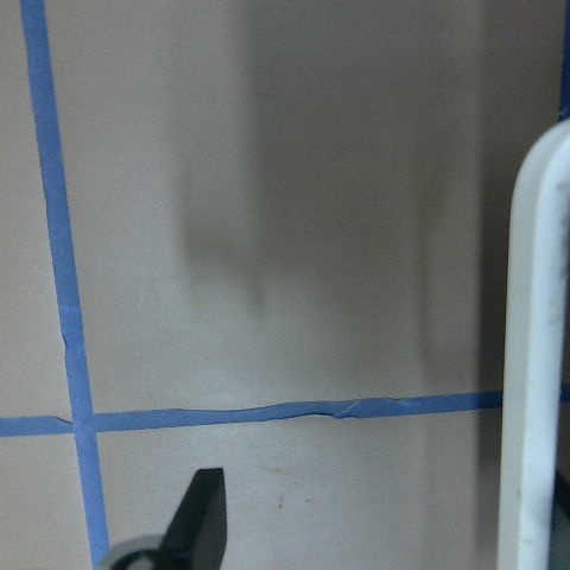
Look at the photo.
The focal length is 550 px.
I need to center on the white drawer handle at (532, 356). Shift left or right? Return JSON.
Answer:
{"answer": "right"}
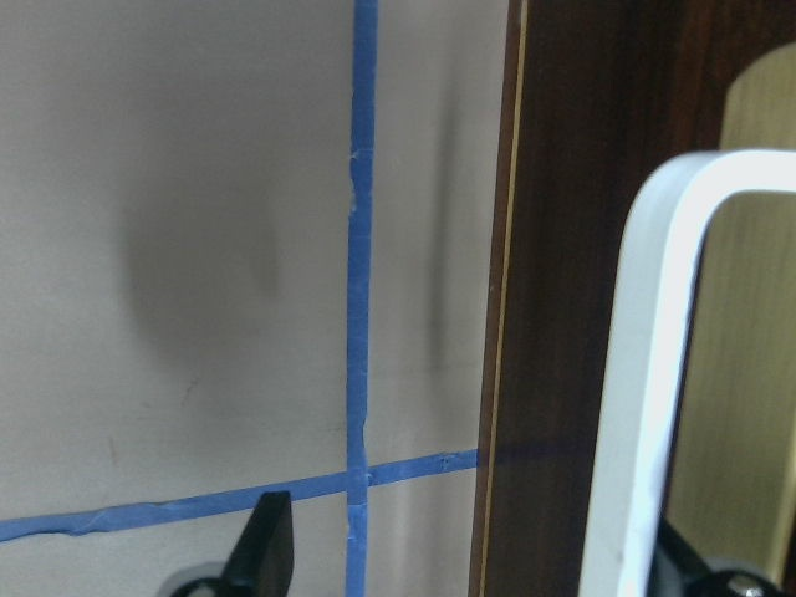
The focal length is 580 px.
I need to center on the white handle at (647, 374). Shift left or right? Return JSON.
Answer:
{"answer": "right"}
